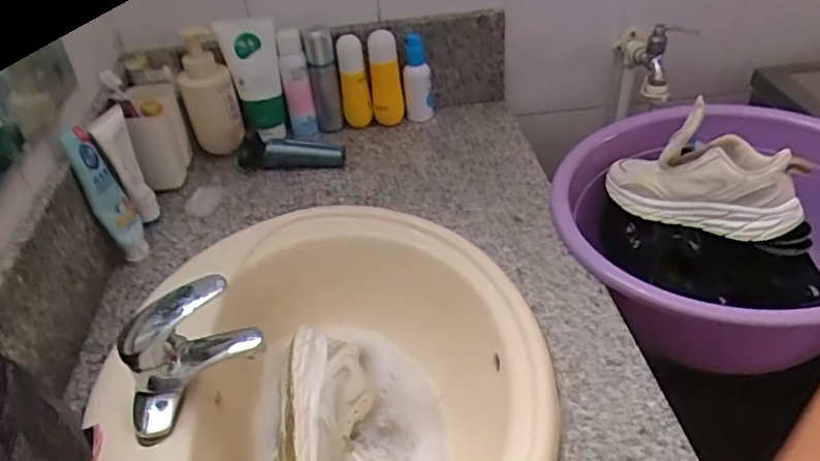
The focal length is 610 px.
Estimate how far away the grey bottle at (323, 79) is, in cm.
98.6
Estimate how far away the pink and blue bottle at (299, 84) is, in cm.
98.0
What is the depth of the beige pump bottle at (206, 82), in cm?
95.2
